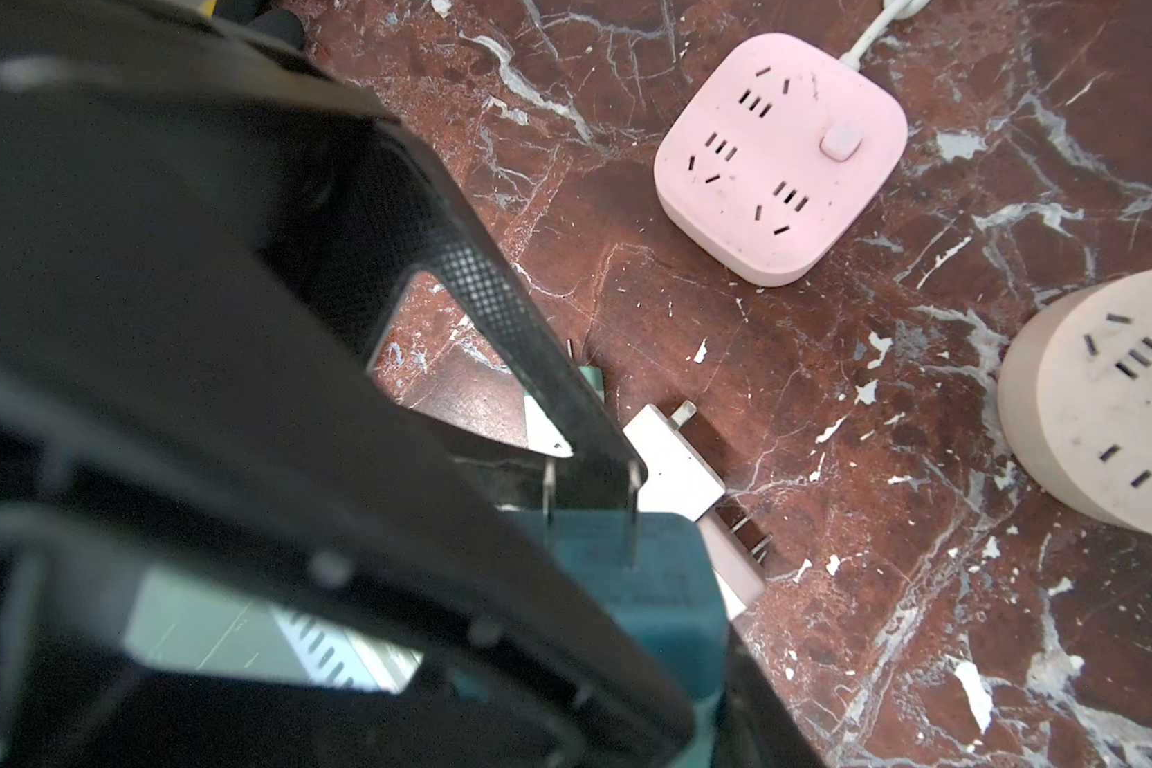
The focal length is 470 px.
How wide is the pink square power strip seen at x=780, y=149 where the fingers would close on it in cm?
9.8 cm

Need depth of the round beige power strip seen at x=1131, y=403 from the camera. [cm]
Approximately 18.5 cm.

